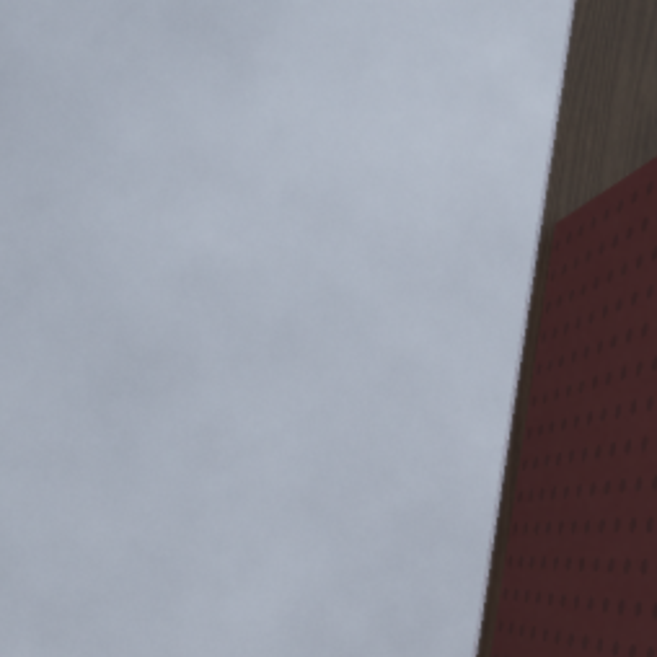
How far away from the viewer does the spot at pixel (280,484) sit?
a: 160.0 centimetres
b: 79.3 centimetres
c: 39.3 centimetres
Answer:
c
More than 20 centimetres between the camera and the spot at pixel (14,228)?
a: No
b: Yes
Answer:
b
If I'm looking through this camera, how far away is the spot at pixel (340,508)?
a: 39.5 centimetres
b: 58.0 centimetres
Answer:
a
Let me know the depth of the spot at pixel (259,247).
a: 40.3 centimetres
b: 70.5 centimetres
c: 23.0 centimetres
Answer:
a
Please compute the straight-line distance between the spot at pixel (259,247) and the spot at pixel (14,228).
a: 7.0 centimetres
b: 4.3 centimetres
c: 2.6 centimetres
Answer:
a
